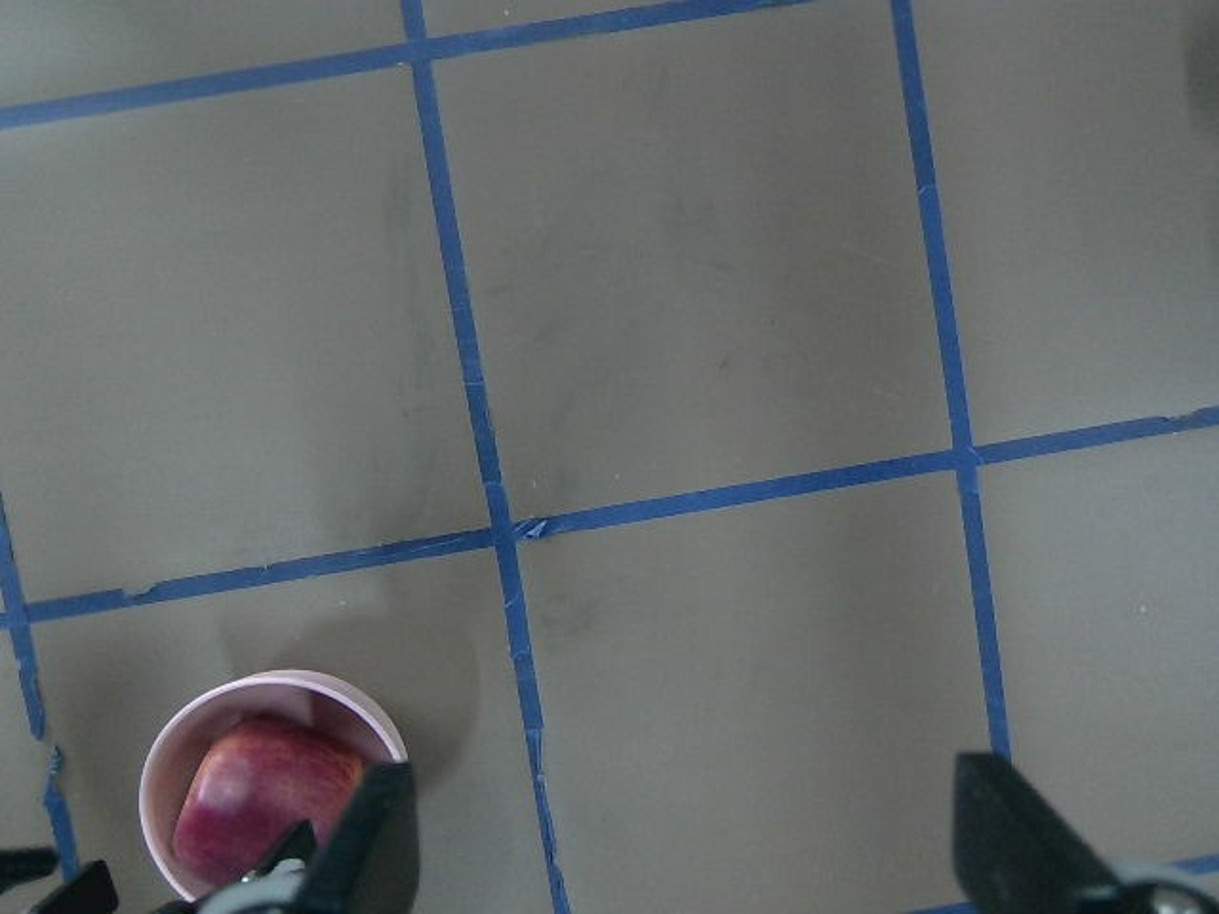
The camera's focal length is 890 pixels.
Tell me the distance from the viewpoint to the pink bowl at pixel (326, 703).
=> 0.429 m.
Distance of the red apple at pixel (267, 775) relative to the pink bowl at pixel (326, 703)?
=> 0.049 m.
